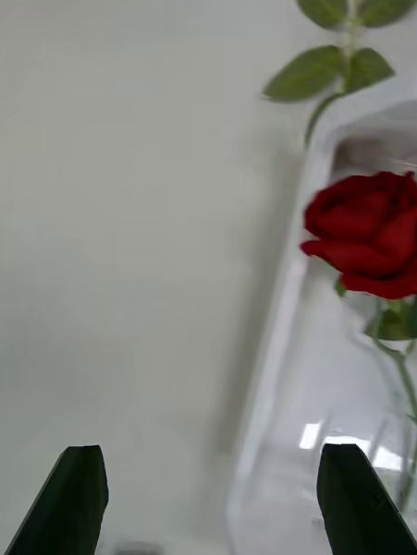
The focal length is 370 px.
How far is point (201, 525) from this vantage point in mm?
372

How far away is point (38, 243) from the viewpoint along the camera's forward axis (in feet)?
1.075

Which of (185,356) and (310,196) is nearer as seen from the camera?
(310,196)

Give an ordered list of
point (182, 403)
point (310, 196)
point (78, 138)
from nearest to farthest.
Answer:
point (310, 196)
point (78, 138)
point (182, 403)

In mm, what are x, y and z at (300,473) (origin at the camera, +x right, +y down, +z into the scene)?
(87, 186, 344)

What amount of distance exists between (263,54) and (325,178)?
11.1cm

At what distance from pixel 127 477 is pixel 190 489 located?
2.62 inches

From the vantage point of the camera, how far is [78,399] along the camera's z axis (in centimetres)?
35.7

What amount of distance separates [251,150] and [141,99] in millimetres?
99

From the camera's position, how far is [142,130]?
0.981 ft

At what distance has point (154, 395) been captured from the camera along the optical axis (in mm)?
347

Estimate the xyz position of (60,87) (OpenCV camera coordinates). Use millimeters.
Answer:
(-124, -159, 298)

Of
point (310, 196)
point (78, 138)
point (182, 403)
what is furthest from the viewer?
point (182, 403)

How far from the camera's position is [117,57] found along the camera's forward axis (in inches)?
11.40

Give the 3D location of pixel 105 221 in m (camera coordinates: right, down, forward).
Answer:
(-0.090, -0.050, 0.317)

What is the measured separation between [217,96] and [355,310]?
0.209 meters

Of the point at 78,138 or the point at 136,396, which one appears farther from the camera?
the point at 136,396

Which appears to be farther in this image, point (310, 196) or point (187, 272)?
point (187, 272)

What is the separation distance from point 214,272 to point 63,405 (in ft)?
0.672

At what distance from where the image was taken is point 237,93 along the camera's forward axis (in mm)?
286

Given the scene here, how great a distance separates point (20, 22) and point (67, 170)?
122 mm

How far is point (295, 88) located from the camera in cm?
28.2

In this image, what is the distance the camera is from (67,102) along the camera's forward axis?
0.985ft
